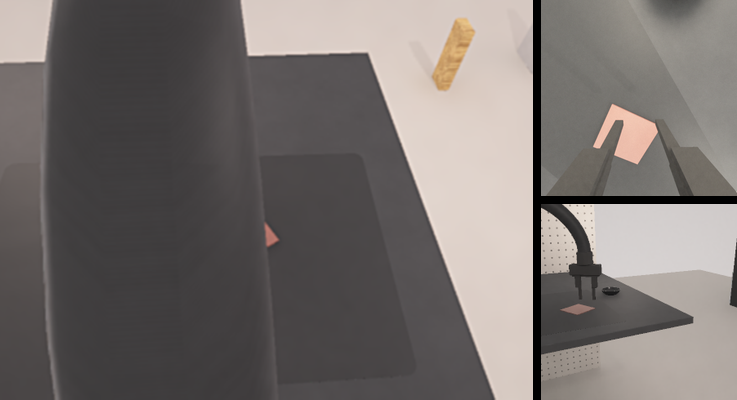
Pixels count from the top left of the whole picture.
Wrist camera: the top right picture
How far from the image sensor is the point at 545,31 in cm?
12.3

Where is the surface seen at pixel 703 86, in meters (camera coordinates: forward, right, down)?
(0.147, 0.117, -0.021)

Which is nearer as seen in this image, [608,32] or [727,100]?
[608,32]

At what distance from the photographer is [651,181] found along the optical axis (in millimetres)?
199

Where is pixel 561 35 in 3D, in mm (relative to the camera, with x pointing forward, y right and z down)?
(124, -125, -100)

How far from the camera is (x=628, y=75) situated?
5.52 inches

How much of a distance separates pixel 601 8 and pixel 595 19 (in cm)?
1.7

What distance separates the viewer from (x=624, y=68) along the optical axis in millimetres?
137

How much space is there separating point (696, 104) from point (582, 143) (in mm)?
249

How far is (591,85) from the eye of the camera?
143 millimetres

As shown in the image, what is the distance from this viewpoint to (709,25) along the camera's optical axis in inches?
4.91

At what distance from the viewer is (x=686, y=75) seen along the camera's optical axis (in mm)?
142

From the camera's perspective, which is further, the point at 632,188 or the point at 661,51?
the point at 632,188

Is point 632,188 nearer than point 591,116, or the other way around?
point 591,116

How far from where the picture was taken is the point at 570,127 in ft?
0.532

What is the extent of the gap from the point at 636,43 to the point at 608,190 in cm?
34.3

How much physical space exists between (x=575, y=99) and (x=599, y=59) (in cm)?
8.7
